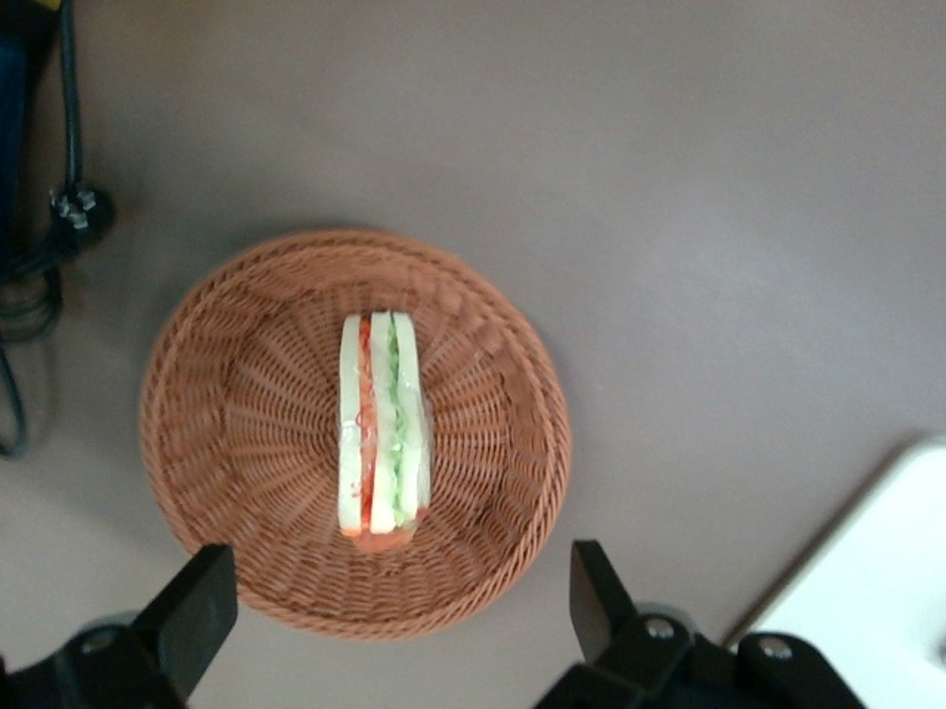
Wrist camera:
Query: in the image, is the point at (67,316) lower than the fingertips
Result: No.
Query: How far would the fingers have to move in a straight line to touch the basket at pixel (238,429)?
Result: 316 mm.
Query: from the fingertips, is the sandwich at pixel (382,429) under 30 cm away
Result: Yes.
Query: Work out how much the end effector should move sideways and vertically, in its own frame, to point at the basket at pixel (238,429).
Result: Left: 166 mm, down: 42 mm.
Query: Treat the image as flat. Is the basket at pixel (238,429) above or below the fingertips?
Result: Above.
